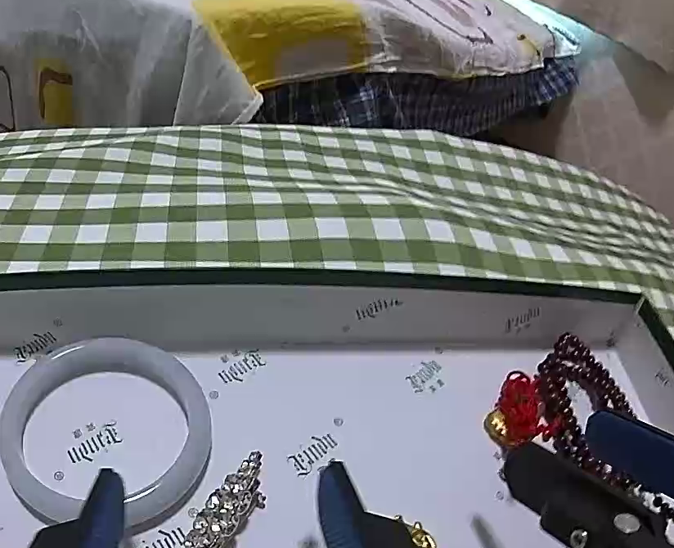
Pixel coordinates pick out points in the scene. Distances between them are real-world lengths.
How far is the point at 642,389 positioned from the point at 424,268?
0.132m

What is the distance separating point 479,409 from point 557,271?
127 mm

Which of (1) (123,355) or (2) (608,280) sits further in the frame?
(2) (608,280)

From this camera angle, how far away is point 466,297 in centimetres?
19.8

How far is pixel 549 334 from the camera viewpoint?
0.224m

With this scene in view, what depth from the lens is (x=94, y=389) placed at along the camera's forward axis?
0.154m

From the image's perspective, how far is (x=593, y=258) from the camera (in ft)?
0.979

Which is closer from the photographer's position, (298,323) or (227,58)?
(298,323)

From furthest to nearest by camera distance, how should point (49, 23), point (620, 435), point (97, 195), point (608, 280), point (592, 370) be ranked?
point (49, 23), point (608, 280), point (97, 195), point (592, 370), point (620, 435)

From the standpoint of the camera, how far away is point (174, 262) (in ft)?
0.708

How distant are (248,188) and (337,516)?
8.12 inches

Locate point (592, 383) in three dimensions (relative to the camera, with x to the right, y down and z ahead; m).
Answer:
(0.122, 0.044, 0.210)

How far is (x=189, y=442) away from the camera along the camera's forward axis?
0.474 feet

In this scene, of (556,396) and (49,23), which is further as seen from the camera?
(49,23)

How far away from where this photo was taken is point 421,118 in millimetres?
733

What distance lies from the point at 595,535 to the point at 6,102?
75.4 centimetres

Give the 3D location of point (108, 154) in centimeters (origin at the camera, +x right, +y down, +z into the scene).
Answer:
(-13.6, -7.8, 28.1)

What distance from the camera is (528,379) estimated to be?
193 mm

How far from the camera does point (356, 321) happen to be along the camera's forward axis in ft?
0.624

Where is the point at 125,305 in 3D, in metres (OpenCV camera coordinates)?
(-0.071, 0.010, 0.159)

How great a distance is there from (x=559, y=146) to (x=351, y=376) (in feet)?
5.466

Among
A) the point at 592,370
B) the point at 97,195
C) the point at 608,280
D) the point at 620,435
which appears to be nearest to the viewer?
the point at 620,435
